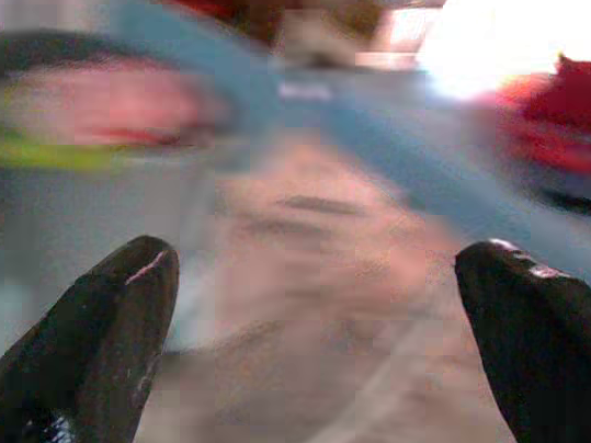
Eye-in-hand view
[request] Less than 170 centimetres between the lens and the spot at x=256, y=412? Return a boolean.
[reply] True
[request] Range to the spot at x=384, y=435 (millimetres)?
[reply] About 931 millimetres
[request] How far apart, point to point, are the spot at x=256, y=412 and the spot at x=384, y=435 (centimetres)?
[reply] About 28.0 centimetres
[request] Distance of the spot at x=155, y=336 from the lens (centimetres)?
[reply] About 8.7 centimetres
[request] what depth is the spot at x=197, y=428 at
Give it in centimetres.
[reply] About 83.0 centimetres
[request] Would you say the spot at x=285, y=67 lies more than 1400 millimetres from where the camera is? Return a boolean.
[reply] False
